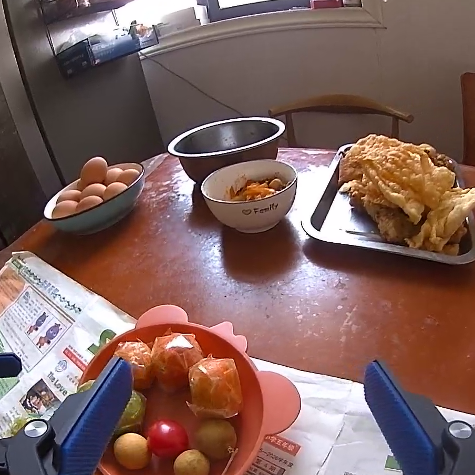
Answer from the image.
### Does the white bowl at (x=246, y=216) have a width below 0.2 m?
yes

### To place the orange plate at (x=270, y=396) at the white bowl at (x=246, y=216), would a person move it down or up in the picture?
up

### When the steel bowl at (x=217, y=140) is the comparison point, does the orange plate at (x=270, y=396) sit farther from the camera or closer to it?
closer

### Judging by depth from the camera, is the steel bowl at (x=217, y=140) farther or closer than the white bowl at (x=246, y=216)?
farther

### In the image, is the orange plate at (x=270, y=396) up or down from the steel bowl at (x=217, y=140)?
down

